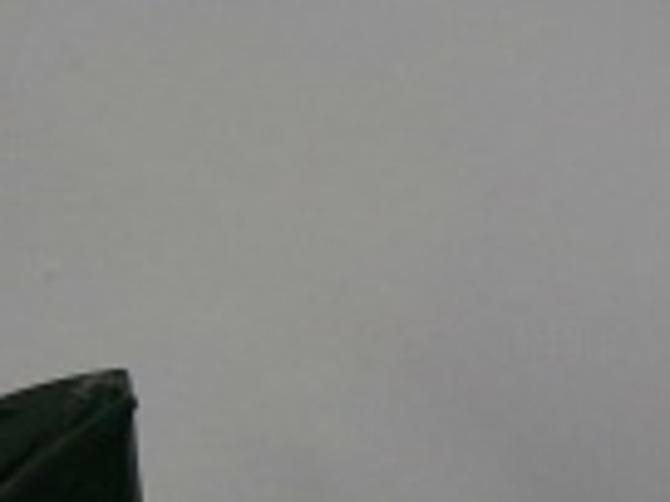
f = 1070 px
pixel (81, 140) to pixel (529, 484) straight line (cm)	14.1
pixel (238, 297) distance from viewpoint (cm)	22.1
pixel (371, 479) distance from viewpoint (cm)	18.4
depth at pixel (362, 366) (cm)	20.2
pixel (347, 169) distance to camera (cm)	24.5
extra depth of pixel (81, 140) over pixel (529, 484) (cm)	8.9
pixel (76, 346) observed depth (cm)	21.7
